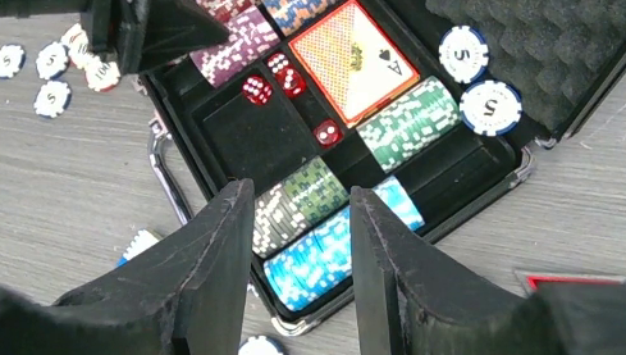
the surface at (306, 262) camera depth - 37.3cm.
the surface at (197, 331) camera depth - 8.0cm.
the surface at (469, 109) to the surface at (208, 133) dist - 21.3cm.
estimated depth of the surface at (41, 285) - 47.8cm.
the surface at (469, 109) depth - 37.1cm.
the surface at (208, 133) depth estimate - 46.2cm.
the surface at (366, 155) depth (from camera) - 41.7cm.
